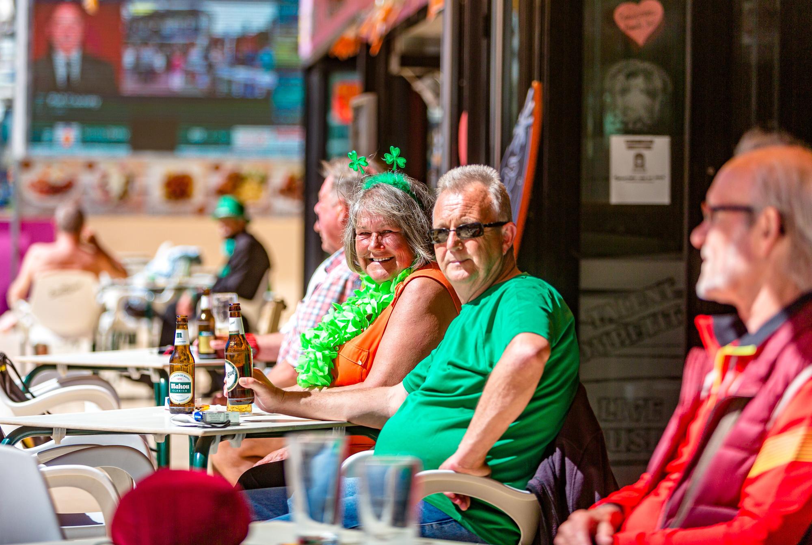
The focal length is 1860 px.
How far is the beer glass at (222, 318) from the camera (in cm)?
785.2
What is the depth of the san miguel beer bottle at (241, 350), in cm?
498.8
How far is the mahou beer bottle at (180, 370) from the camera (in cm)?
502.7
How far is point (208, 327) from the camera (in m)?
7.39
